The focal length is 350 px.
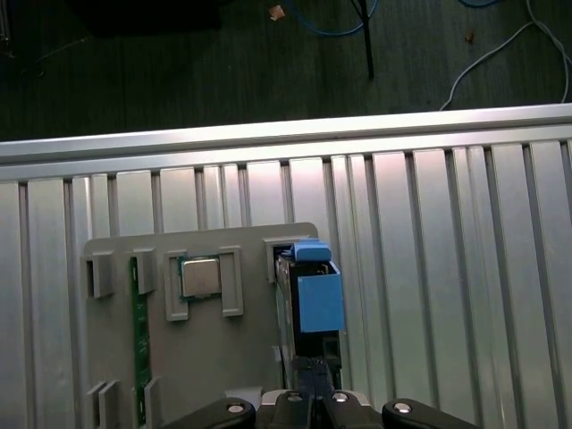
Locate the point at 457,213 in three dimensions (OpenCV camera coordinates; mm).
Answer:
(162, -5, 334)

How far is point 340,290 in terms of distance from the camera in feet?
0.53

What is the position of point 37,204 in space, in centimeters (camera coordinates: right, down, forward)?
(-22.0, -1.3, 30.8)

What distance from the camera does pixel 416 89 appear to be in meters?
1.20

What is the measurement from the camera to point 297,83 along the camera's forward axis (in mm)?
1173

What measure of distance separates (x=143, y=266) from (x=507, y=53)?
1450 mm

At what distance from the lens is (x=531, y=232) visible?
335 mm

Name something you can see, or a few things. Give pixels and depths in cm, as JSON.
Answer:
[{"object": "processor chip", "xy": [200, 277], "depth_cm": 29.7}, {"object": "disk", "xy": [308, 299], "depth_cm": 16.1}]

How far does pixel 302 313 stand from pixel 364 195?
19.2 centimetres

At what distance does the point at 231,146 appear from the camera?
0.33m

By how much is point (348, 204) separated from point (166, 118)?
0.97 m

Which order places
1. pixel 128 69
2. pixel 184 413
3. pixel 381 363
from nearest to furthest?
pixel 184 413 < pixel 381 363 < pixel 128 69

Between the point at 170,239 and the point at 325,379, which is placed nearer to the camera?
the point at 325,379

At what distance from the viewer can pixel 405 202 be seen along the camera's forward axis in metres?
0.33

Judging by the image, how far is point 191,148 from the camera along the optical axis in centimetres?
32.6

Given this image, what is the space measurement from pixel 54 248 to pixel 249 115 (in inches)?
36.37

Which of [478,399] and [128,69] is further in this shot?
[128,69]

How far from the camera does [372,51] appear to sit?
1.20 metres
